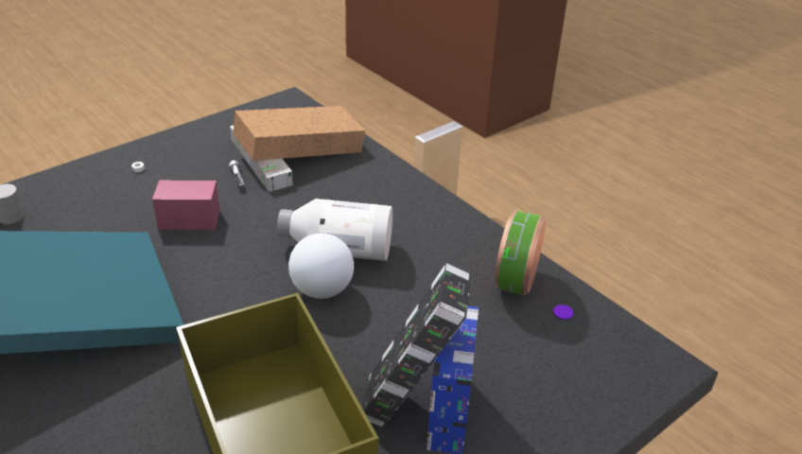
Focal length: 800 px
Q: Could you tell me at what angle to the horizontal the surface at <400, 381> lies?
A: 90°
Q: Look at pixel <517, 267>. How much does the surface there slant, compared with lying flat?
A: 72°
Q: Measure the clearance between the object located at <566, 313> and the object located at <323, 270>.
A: 21.1 centimeters
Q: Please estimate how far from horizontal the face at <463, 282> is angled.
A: 23°
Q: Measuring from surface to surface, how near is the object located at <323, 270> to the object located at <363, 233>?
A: 0.6 centimeters
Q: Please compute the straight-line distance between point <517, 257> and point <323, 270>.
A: 19.3 centimeters
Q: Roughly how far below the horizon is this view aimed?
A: 37°
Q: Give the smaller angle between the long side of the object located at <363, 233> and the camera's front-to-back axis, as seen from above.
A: 84°
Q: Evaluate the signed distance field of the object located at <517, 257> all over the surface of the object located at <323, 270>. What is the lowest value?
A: 14.5 centimeters
